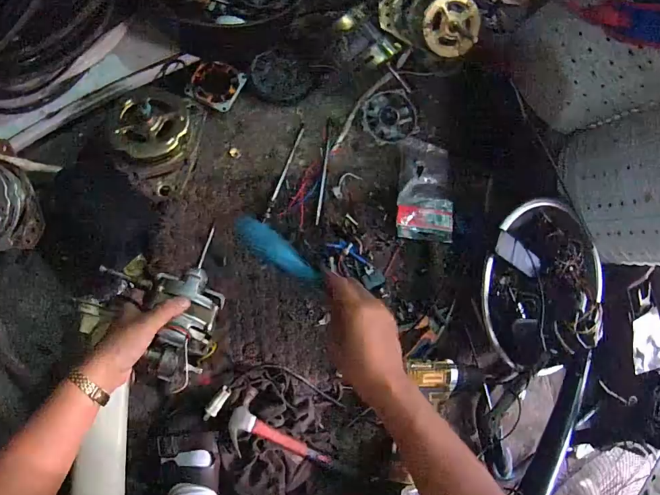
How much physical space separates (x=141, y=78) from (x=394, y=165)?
1.379ft

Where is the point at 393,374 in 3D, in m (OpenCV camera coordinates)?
(0.066, 0.121, 0.392)

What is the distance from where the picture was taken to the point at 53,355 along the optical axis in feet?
1.682

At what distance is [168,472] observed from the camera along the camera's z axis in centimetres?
49.5

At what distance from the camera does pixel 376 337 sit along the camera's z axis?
0.406 meters

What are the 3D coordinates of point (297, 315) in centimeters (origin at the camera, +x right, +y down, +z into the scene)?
(-4.7, 10.1, 61.1)

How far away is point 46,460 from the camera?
27.3cm

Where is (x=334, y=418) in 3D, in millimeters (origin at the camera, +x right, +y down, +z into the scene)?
(15, 266, 617)

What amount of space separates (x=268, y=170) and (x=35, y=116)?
35.8 centimetres

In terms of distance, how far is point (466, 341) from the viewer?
0.693 metres

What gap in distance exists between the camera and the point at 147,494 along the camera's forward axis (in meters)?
0.475

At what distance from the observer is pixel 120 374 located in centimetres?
36.5

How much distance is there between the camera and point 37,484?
0.850ft

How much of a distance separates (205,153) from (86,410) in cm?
41.4

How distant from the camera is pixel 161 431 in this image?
519mm
